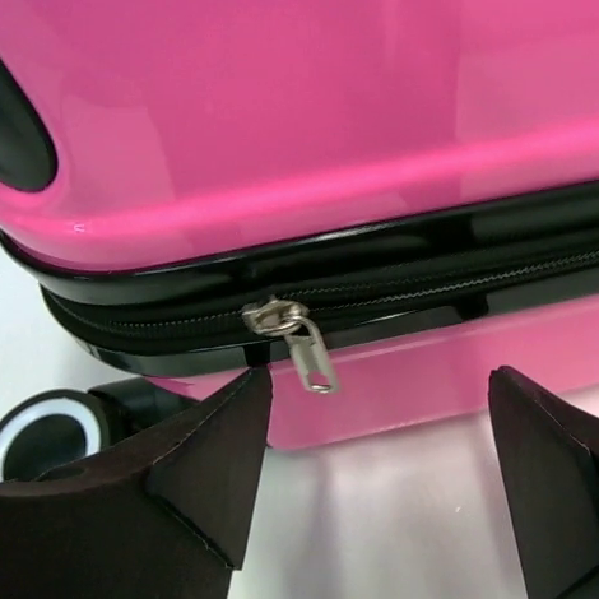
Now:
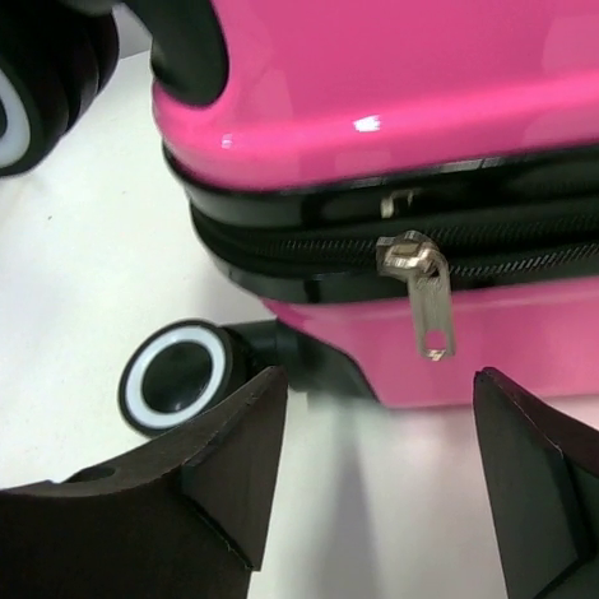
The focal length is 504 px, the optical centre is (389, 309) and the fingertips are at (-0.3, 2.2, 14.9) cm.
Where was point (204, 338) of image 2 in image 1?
[69, 408]
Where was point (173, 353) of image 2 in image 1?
[36, 429]
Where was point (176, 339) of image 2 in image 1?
[36, 416]
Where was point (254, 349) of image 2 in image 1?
[130, 410]
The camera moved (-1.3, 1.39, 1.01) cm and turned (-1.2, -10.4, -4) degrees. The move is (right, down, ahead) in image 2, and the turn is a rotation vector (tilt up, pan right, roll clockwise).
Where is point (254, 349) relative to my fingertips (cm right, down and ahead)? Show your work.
Same point in image 1: (130, 410)
Lens distortion: small
Corrected for the turn = (130, 410) rotated by (1.2, 10.4, 4) degrees = (232, 378)
Parallax in y = 378 - 349 = 29 px
Pixels from centre = 378 - 309 = 69 px
Depth = (focal length · move down - pixels from centre · move ahead) / parallax = (504 · 1.39 - 69 · 1.01) / 29 = (700.56 - 69.69) / 29 = 630.87 / 29 = 21.8 cm
Right of the camera = (x - centre x) · depth / focal length = (254 - 389) · 21.8 / 504 = -5.8 cm
Down from the camera = (y - centre y) · depth / focal length = (349 - 309) · 21.8 / 504 = 1.7 cm
From the fingertips = (right, down, depth) - fingertips = (-5.8, 1.7, 21.8) - (-0.3, 2.2, 14.9) = (-5.5, -0.5, 6.9) cm
Between the fingers? no
